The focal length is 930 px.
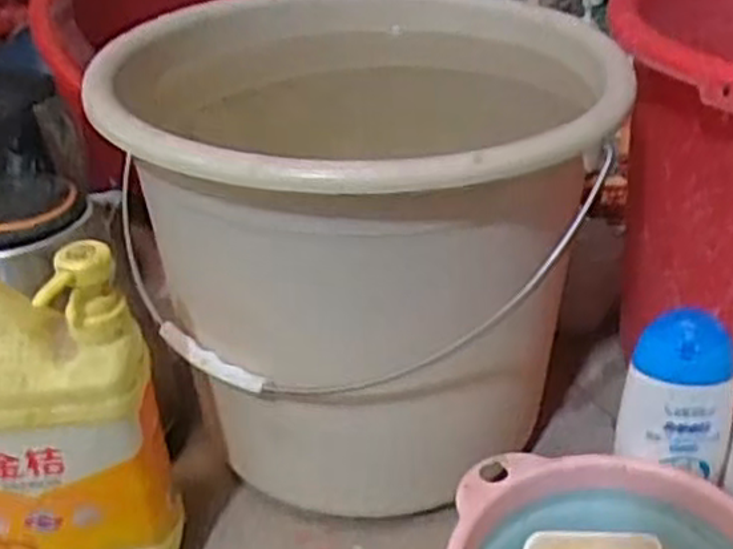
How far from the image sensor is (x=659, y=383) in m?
0.55

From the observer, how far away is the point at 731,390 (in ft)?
1.80

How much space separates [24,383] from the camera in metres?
0.51

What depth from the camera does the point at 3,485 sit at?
1.794 feet

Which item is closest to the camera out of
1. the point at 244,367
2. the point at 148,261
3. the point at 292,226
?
the point at 292,226

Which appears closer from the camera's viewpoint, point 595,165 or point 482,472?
point 595,165

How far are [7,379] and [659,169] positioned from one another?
16.85 inches

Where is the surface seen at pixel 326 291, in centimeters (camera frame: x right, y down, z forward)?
(-2.2, 1.0, 51.3)

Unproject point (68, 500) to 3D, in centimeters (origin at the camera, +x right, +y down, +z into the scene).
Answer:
(-17.6, 13.4, 55.6)

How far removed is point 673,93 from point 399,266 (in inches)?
8.39

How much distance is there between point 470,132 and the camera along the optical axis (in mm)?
722

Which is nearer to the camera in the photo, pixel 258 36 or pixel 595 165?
pixel 595 165

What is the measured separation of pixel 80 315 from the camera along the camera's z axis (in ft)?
1.70

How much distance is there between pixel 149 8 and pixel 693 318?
971 mm

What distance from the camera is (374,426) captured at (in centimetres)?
57.5

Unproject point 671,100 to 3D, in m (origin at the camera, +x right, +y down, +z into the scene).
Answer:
(0.191, -0.109, 0.576)

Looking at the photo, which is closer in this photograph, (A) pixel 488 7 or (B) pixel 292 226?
(B) pixel 292 226

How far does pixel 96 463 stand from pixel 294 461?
0.423 ft

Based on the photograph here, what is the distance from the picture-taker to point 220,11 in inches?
28.50

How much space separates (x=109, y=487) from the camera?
1.819 ft

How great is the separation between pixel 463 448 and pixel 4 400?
0.28 meters

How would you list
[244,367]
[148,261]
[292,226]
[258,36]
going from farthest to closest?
[258,36]
[148,261]
[244,367]
[292,226]

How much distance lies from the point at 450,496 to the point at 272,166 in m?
0.28
